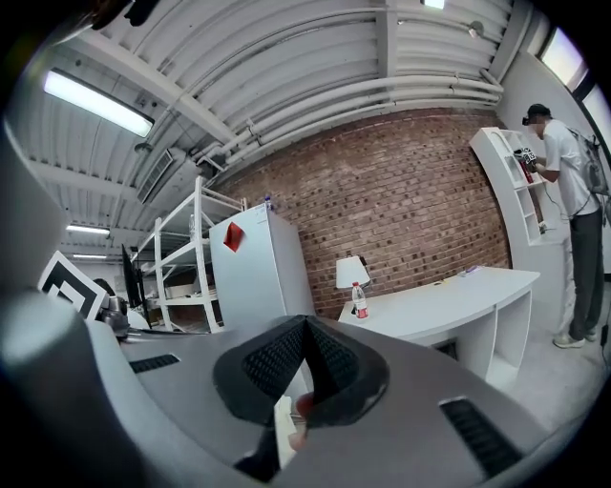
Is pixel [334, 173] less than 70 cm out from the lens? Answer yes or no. no
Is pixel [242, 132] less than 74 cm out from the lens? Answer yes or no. no
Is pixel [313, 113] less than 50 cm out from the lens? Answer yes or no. no
